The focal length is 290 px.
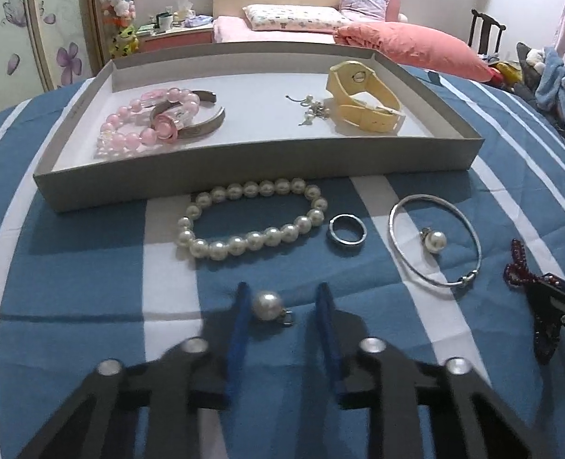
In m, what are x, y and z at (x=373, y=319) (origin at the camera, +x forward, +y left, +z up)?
(0.127, -0.043, -0.043)

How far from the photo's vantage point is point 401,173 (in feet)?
0.642

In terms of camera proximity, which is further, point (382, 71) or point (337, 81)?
point (382, 71)

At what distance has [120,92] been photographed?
0.825ft

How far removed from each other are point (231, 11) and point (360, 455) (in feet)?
7.284

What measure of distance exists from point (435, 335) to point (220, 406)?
0.110 m

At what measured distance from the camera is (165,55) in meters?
0.258

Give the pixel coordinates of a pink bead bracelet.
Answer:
(132,135)

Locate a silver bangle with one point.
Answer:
(425, 197)

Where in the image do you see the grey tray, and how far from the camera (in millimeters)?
(239, 180), 165 millimeters

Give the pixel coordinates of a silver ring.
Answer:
[332, 229]

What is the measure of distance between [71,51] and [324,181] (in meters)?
1.870

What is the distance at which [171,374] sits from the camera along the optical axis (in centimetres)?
6.5

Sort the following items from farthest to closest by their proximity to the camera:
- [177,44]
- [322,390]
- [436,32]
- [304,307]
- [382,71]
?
1. [177,44]
2. [436,32]
3. [382,71]
4. [304,307]
5. [322,390]

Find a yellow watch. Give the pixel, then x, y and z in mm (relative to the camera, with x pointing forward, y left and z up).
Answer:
[362,105], at (209, -65, 100)

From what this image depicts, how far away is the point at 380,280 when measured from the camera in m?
0.141

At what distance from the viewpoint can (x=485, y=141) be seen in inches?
10.09

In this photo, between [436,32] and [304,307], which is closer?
[304,307]

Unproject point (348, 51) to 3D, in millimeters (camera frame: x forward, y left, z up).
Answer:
(301, -82, 222)

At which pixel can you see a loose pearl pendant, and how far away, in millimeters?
(268, 304), 119 millimeters

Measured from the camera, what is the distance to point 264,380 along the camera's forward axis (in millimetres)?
107

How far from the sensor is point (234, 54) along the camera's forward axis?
0.277m
